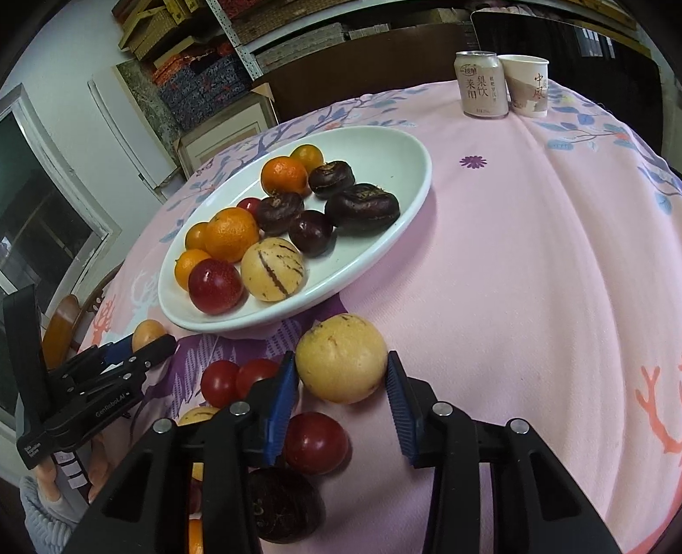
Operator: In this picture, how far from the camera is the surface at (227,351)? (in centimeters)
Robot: 16.9
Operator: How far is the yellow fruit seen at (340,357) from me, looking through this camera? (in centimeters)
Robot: 10.3
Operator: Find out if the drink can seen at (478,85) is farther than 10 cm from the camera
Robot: yes
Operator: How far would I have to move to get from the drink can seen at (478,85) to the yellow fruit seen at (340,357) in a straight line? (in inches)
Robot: 13.3
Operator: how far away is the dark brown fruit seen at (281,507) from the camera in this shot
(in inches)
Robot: 3.1
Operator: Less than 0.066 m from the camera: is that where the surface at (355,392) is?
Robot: no
